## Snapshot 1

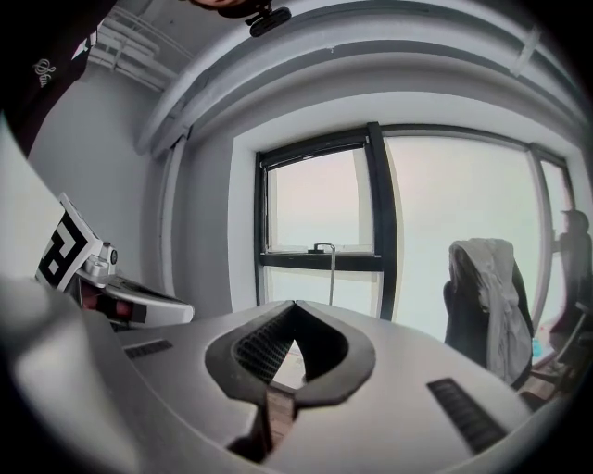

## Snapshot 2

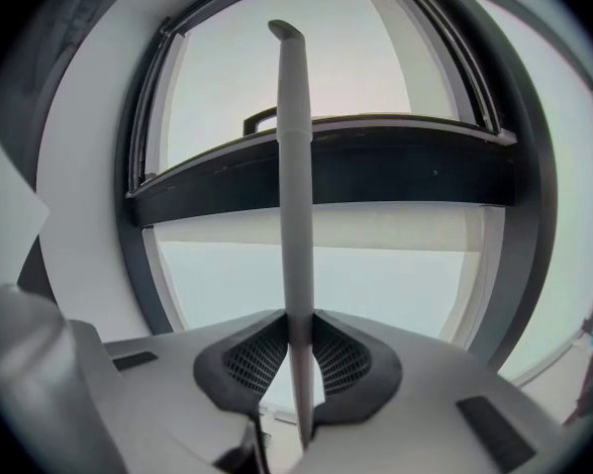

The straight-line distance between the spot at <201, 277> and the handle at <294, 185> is 38.3 cm.
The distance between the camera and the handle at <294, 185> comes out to 9.6 cm.
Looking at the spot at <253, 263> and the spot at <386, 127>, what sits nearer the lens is the spot at <386, 127>.
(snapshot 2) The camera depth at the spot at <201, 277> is 35.7 cm.
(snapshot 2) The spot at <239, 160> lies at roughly 20.4 cm from the camera.
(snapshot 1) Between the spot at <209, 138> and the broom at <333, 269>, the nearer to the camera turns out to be the broom at <333, 269>.
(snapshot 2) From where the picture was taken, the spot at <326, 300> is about 26.7 cm away.
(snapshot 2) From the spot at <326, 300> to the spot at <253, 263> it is 15.9 cm.
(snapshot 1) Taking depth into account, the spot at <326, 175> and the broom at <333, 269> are 64.3 cm apart.
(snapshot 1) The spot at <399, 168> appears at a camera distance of 72.9 cm.
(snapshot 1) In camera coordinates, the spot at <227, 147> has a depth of 86.5 cm.
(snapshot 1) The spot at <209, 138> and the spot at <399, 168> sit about 153.1 cm from each other.
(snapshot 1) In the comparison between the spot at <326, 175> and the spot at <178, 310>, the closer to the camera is the spot at <178, 310>.
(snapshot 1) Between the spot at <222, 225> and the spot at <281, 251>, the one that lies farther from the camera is the spot at <281, 251>.
